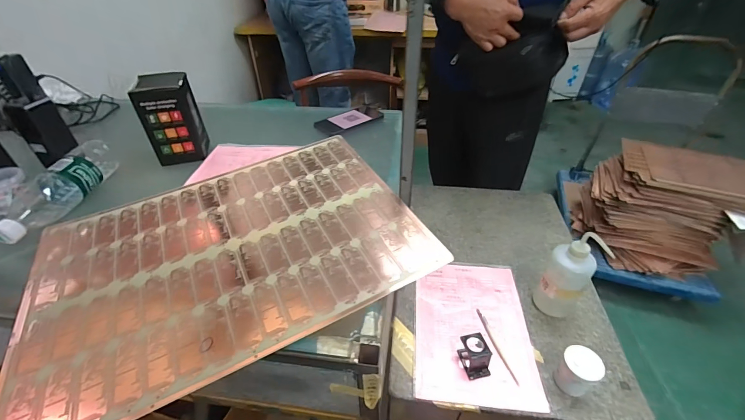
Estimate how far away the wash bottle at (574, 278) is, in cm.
62.6
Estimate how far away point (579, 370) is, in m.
0.52
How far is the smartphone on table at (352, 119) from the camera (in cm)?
79.8
